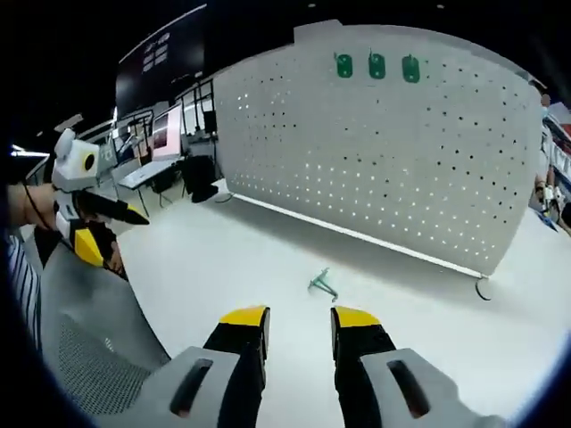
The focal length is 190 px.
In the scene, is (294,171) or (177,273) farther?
(294,171)

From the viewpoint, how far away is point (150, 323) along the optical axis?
7.50 inches

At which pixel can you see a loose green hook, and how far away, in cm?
[322,284], 27.0 cm

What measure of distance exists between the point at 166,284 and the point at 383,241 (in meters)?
0.408

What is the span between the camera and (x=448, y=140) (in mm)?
187

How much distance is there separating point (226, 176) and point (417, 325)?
0.582 metres

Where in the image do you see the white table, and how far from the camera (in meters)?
[223, 259], 0.323 meters

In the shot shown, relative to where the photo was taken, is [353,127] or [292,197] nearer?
[353,127]

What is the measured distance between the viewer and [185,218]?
455mm

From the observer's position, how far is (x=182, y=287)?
0.855ft

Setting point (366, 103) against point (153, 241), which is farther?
point (153, 241)

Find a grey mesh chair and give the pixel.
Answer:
(89, 357)

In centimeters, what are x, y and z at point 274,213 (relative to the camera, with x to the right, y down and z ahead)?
(-5.4, -1.4, 45.7)

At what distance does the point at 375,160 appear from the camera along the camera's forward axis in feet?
0.898

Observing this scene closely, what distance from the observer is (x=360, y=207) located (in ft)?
1.081

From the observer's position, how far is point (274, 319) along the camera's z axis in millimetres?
222

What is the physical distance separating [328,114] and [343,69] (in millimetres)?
87

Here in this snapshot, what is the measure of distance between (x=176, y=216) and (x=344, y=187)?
463 millimetres

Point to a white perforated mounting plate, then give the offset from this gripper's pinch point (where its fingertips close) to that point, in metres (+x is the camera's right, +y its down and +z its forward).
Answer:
(401,169), offset (0.152, -0.132, 0.126)

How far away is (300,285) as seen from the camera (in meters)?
0.271

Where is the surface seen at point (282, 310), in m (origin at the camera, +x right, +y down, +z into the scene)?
(-0.019, 0.124, 0.234)
